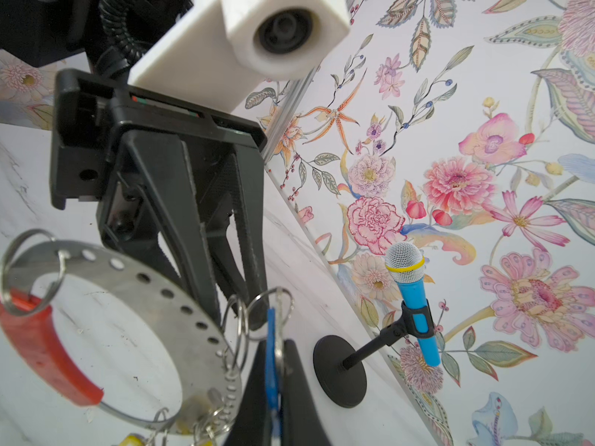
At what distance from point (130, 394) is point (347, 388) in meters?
0.352

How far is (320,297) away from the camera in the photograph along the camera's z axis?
0.606 meters

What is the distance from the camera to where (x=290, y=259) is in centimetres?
63.4

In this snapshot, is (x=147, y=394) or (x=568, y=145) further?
(x=568, y=145)

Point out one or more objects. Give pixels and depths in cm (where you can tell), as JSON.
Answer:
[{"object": "blue-tagged key", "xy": [270, 347], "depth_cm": 7.9}, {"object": "red sleeve", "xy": [42, 347]}, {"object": "perforated metal band", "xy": [157, 286]}]

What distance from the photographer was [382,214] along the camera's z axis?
644mm

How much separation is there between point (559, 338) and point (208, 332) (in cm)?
59.8

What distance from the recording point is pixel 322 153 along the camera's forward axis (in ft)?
2.481

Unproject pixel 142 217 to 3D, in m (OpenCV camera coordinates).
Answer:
(-0.070, -0.002, 0.107)

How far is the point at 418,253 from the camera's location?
1.218 feet

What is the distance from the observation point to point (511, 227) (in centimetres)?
48.7

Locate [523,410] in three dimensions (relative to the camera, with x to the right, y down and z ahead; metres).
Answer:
(0.390, 0.303, 0.492)

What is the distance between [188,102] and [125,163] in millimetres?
48

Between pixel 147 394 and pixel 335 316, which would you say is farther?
pixel 335 316

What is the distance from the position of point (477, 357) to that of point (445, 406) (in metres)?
0.126

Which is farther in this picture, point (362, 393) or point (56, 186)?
point (362, 393)

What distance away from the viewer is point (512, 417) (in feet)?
1.648

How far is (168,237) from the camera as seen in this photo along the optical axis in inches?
3.62
